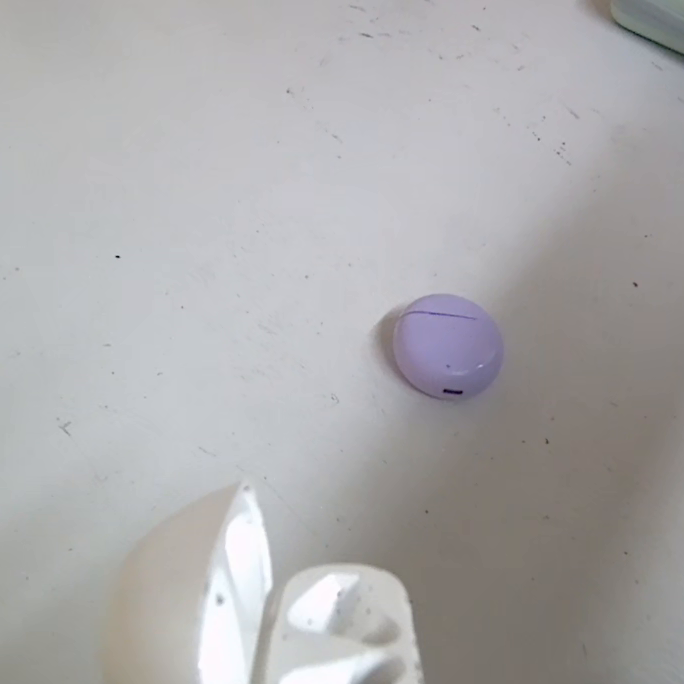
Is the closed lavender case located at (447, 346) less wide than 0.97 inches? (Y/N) N.
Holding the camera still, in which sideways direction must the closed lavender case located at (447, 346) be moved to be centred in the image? left
